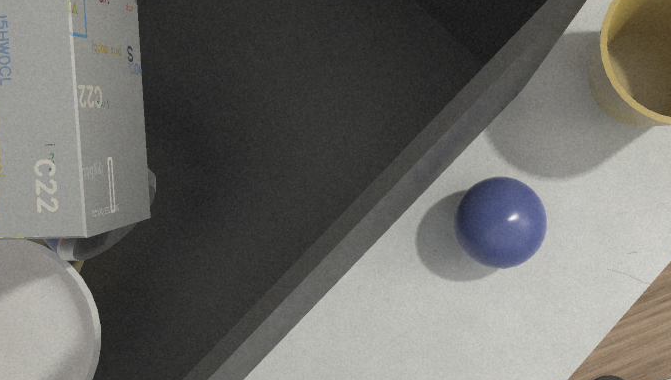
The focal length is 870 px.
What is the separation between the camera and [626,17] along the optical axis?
0.423 meters

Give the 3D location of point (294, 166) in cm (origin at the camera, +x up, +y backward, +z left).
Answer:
(1.3, -46.4, 2.2)

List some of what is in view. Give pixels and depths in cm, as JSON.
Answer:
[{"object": "bowl", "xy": [8, 337], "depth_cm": 40.6}, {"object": "ball", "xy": [500, 222], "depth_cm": 41.0}]

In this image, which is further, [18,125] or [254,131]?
[254,131]

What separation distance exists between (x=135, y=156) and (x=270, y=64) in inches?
6.01

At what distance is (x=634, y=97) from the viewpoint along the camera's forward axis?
0.450m

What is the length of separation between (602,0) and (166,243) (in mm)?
266

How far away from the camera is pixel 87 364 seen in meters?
0.393

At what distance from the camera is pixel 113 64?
31.5cm

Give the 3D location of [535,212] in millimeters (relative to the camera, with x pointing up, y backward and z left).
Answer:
(-11, -415, -96)

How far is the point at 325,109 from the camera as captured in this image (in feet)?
1.524

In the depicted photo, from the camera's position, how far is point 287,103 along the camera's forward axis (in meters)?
0.466

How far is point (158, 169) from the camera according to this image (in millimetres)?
470

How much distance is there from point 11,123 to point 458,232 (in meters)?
0.221

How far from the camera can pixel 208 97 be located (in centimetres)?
47.0

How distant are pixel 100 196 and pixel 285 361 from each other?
0.624 feet

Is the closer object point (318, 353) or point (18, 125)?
point (18, 125)
